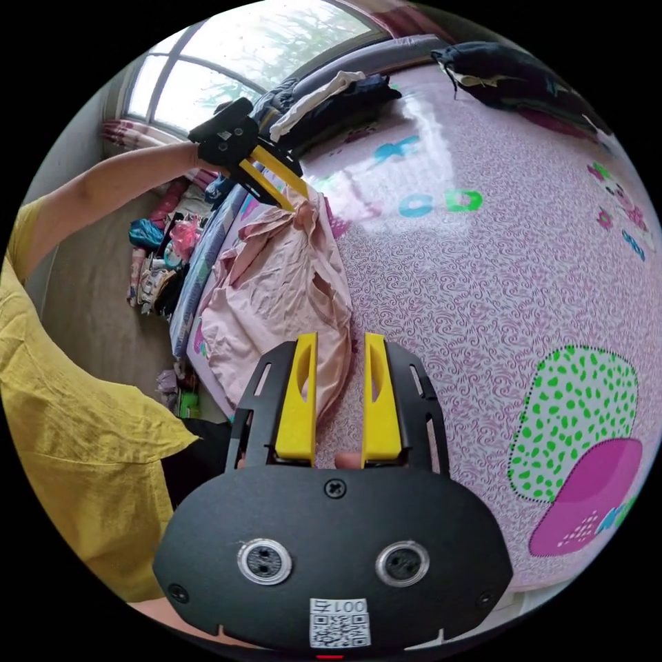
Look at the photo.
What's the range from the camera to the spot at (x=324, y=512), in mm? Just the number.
39
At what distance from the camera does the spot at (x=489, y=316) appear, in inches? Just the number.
5
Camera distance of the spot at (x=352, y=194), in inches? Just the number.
10
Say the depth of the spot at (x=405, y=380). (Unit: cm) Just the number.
8
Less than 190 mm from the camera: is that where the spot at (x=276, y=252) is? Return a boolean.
False
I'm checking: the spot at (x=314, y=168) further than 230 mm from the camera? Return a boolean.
True
